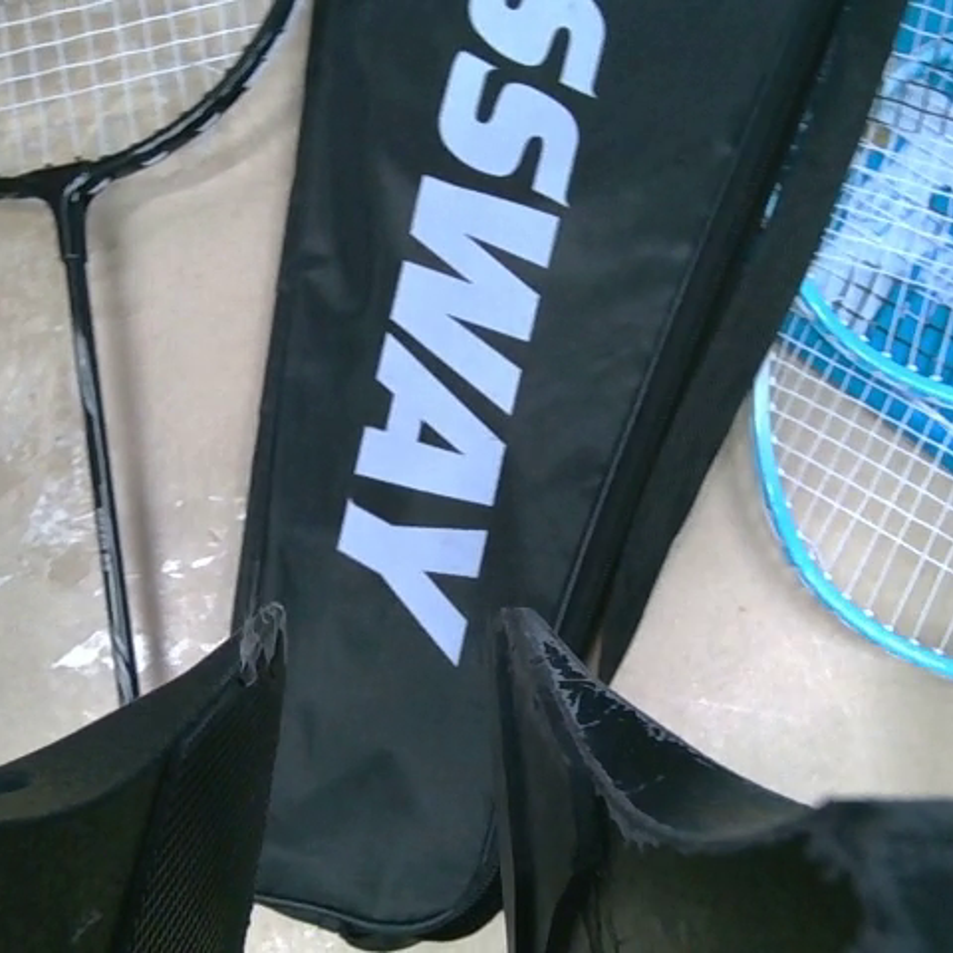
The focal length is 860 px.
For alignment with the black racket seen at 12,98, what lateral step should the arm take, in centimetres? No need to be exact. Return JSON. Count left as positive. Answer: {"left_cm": 14}
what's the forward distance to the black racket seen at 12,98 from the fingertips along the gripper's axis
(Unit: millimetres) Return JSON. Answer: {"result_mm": 213}
